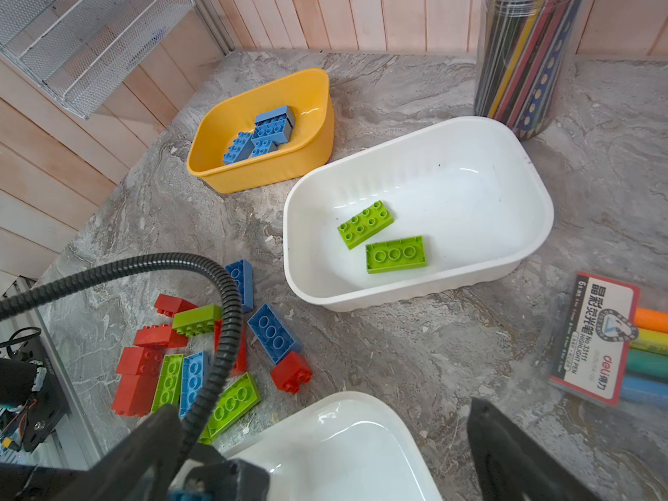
<question>If each half of the frame held a separate inventory, which half's inventory, left or right, would contain the white tub at column 454, row 178?</question>
<answer>right</answer>
<question>Seen from the camera, would moving leftward make the gripper's sideways miss of the on-edge blue brick at column 239, row 265 worse?</question>
<answer>no</answer>
